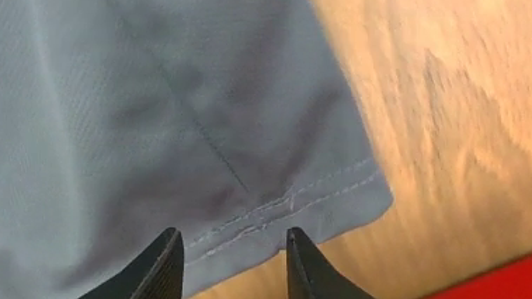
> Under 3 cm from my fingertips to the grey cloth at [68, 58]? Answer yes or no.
No.
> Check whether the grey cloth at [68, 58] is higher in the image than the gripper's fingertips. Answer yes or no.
Yes.
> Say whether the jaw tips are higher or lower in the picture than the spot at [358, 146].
Lower.
